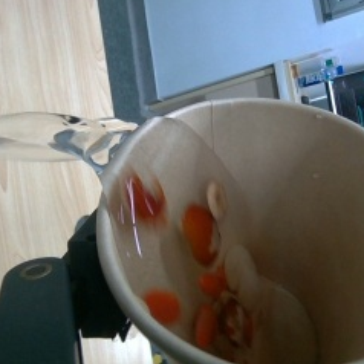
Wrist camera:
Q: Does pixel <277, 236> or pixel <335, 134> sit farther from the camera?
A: Pixel <277, 236>
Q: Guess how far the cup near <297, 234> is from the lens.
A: 11.8 centimeters
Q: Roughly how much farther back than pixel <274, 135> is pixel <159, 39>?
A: 157.5 centimeters
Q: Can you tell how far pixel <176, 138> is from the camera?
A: 9.3 centimeters
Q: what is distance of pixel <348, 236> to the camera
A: 9.2 centimeters
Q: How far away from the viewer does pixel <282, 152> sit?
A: 10.7 centimeters
